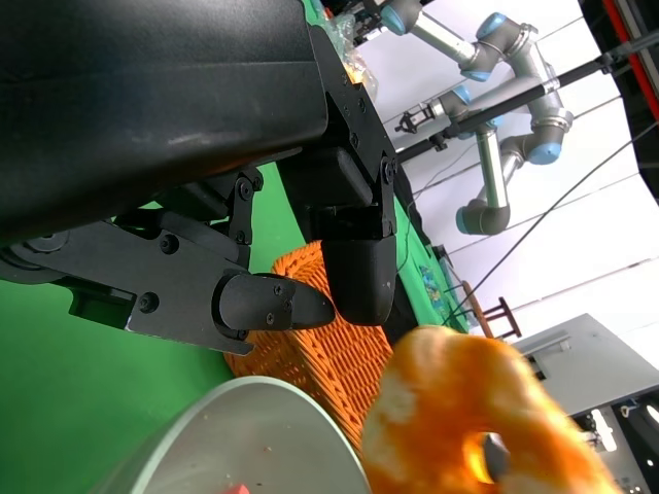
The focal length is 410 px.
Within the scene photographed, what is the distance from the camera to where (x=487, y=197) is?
142.8cm

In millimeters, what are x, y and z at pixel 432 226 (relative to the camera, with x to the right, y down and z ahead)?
(459, -99, 1915)

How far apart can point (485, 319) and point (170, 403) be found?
0.959 metres

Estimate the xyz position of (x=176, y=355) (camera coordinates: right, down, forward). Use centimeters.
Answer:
(-11.3, 7.6, 28.4)

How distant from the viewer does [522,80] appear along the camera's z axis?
1506mm

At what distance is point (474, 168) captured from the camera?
1813 mm

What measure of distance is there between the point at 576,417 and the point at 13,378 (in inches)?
50.78

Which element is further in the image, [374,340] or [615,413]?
[615,413]

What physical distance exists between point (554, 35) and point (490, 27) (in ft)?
1.136

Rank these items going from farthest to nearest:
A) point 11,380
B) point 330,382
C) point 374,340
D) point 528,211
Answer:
point 528,211 → point 374,340 → point 330,382 → point 11,380

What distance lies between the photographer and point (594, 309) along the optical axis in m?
1.812

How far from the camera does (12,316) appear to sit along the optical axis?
197 millimetres

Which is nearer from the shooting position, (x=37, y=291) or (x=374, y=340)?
(x=37, y=291)

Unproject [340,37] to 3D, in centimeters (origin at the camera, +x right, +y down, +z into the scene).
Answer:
(0.9, -47.2, 89.8)

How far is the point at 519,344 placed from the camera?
57.72 inches

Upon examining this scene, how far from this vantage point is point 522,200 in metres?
1.805

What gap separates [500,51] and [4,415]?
1.706 metres

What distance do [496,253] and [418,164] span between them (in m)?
0.565

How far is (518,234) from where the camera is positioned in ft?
6.100

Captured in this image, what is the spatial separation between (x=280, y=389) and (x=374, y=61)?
1.796 meters

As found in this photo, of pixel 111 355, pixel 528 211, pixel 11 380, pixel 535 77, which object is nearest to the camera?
pixel 11 380

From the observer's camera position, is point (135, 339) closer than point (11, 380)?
No

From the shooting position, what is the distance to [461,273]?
6.417 ft
